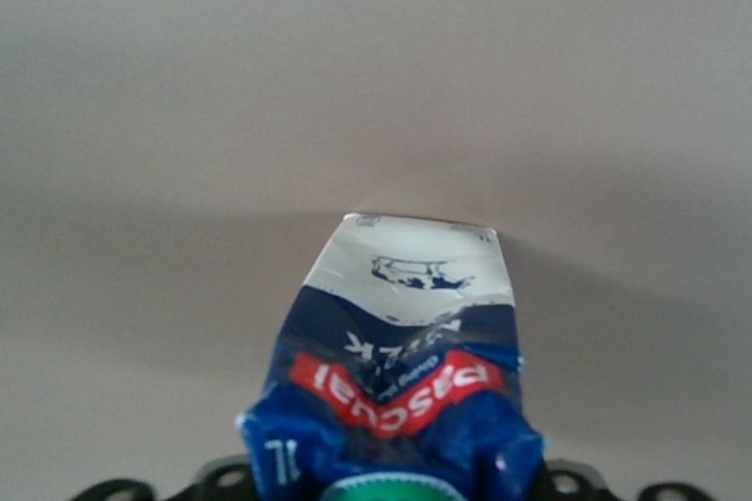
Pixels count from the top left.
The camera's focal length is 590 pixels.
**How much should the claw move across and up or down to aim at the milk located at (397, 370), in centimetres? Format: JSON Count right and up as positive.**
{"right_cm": -0.2, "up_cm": 2.4}

